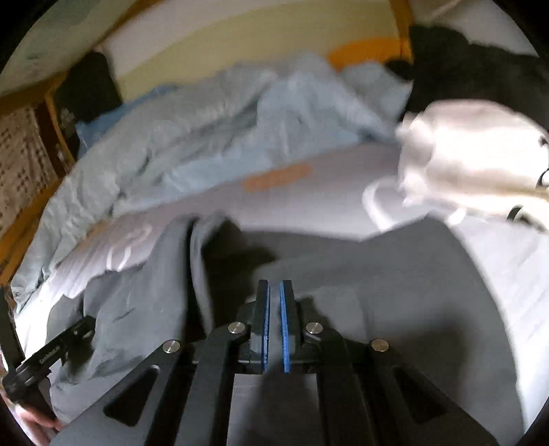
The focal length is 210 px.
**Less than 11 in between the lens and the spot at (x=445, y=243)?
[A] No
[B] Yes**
[B]

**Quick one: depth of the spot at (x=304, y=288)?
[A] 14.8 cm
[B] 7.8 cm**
[A]

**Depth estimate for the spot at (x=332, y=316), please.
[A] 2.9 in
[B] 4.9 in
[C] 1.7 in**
[B]

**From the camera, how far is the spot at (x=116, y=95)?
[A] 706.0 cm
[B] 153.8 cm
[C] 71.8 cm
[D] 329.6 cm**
[C]

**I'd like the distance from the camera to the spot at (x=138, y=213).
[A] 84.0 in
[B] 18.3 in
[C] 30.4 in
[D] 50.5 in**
[B]

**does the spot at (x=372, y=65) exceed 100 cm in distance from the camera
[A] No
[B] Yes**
[A]

